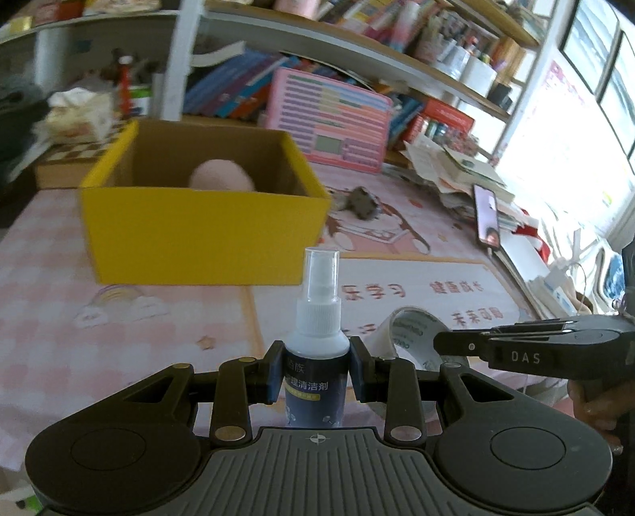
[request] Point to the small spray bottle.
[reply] [316, 337]
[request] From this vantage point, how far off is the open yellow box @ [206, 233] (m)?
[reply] It's about 0.265 metres away.
